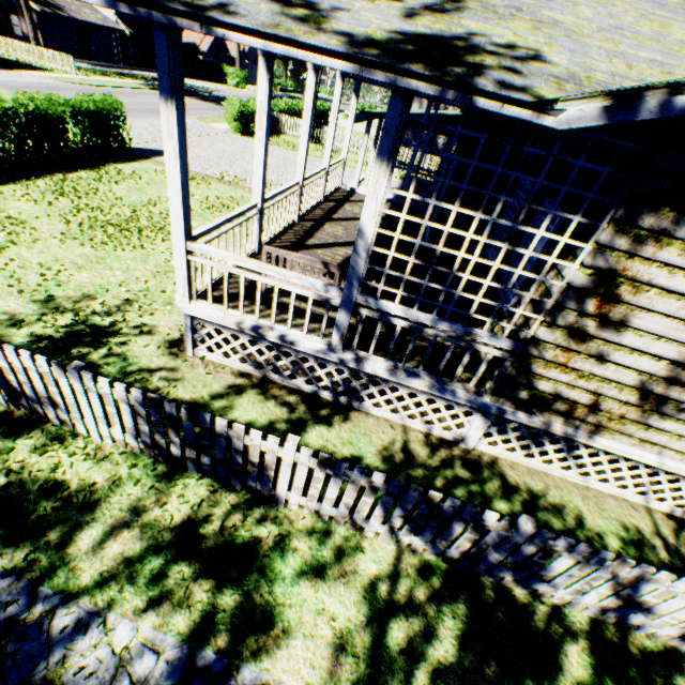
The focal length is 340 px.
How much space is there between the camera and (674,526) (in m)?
5.34

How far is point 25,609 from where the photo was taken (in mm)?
3078

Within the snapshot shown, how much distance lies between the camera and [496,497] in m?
5.07

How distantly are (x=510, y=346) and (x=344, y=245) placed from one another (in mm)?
5462

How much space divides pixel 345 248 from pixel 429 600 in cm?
723

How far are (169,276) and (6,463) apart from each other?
4.76 metres

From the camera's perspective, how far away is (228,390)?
5.59 meters

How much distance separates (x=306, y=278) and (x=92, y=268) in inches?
225

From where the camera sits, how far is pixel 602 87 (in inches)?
116

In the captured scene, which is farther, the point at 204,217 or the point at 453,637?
the point at 204,217

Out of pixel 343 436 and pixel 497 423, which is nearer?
pixel 343 436

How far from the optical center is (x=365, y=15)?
3.23 metres

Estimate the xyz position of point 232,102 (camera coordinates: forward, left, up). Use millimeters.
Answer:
(21953, 7032, 15401)

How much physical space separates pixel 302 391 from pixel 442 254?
19.6 ft

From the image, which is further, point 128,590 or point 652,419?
point 652,419

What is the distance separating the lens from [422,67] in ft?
9.02

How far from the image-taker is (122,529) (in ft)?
12.3

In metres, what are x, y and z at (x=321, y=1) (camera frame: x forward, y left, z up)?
(3.30, 0.20, 3.28)

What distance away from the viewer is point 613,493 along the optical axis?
5574 millimetres

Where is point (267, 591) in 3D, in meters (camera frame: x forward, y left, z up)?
(3.58, 0.79, -2.60)

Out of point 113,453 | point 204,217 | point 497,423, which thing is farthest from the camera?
point 204,217

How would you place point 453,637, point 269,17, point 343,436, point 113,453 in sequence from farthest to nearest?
point 343,436 > point 113,453 > point 453,637 > point 269,17

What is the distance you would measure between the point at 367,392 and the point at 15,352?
14.7ft
